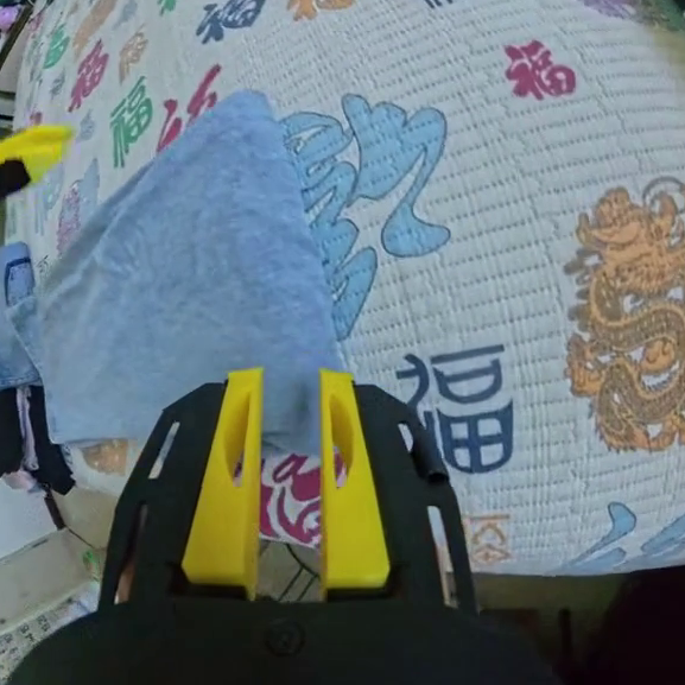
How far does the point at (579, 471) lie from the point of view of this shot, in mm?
176 mm
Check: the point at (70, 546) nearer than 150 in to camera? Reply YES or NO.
YES
